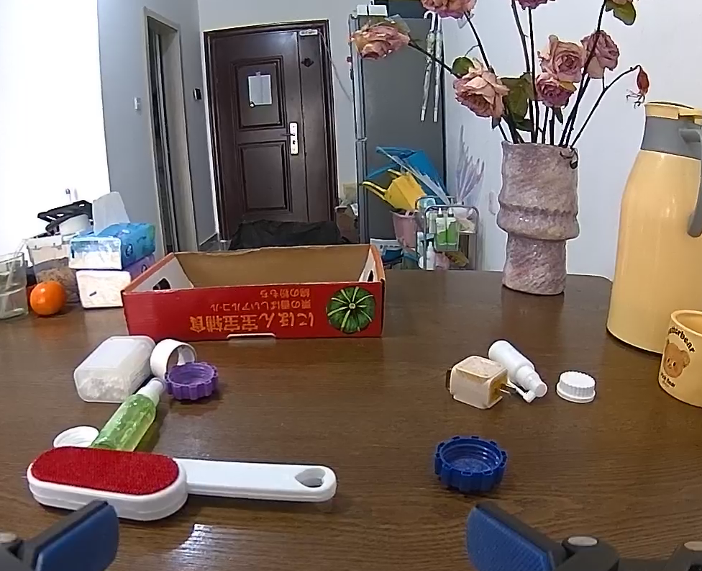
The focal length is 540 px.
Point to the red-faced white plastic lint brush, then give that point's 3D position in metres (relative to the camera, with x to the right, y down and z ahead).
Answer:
(148, 481), at (-0.137, 0.130, 0.326)

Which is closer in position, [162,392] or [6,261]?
[162,392]

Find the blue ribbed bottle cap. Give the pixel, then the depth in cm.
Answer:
[470, 464], 36.7 cm

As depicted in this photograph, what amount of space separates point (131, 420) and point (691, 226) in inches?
24.65

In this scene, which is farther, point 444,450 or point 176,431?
point 176,431

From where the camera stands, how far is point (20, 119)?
2727mm

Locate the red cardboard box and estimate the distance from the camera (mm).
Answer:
[253,307], 633 mm

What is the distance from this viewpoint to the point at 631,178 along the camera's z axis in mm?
611

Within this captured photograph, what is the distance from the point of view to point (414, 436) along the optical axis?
0.432m

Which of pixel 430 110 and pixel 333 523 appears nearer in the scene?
pixel 333 523

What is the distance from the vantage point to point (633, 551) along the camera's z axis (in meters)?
0.284

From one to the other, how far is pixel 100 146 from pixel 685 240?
3005mm

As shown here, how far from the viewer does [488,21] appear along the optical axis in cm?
194.9

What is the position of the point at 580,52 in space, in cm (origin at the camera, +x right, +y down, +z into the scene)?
(31.5, -32.8, 63.4)

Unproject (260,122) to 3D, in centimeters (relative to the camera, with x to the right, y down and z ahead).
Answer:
(-81.7, -156.5, 488.4)

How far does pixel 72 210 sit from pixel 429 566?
0.819 metres

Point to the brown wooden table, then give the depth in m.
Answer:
(365, 551), 0.302 m

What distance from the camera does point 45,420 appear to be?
0.456 metres

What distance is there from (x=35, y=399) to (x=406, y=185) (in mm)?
2616

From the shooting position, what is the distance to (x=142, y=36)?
332.1 centimetres

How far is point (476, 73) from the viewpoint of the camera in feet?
2.134
